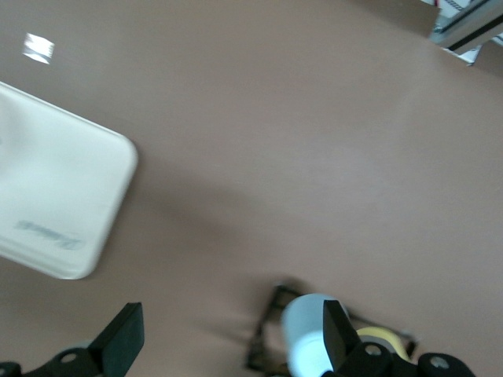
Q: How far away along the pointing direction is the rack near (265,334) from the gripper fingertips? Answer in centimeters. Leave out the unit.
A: 27.0
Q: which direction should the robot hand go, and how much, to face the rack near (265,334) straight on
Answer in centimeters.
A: right 2.7, down 17.2
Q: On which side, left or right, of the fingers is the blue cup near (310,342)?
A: right
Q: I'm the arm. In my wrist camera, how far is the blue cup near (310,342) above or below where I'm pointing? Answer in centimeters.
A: down 9.1
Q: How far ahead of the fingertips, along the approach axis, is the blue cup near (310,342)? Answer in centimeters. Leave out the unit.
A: 11.5
